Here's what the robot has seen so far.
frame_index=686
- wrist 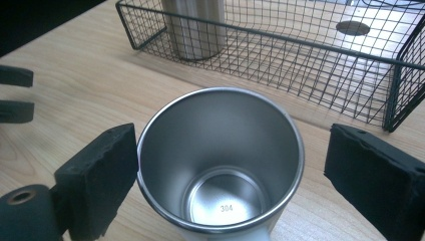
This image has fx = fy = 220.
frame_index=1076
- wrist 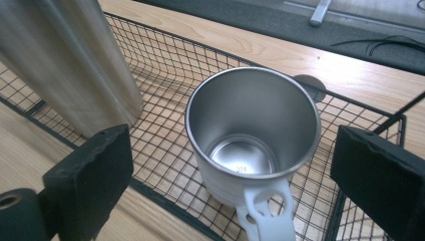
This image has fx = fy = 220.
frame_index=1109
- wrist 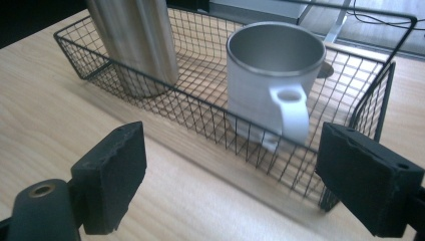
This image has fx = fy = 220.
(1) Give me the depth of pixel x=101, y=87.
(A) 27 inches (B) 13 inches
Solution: (B)
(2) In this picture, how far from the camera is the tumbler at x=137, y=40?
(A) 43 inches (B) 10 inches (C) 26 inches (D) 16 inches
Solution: (B)
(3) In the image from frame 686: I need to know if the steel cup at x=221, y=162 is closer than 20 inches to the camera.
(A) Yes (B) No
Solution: (A)
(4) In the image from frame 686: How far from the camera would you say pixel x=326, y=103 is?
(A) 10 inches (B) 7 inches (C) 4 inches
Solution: (A)
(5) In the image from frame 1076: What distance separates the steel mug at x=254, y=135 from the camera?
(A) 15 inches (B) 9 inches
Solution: (B)
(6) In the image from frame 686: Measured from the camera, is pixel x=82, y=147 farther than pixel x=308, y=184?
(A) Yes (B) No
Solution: (A)
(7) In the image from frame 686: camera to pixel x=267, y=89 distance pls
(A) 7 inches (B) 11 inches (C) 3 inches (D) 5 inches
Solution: (B)
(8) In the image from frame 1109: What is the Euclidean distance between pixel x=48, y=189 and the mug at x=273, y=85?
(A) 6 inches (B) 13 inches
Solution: (A)
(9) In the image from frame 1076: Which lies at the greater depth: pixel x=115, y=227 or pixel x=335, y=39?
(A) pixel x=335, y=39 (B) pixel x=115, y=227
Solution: (A)
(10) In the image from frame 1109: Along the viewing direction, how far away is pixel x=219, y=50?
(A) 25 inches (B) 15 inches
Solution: (B)
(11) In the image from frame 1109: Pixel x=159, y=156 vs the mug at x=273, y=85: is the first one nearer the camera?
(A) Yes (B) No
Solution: (B)
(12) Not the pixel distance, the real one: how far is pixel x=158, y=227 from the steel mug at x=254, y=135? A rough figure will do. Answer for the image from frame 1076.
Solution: 5 inches
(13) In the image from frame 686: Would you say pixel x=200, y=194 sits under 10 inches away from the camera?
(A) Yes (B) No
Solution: (A)
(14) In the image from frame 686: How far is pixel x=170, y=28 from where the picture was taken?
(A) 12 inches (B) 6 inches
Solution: (A)
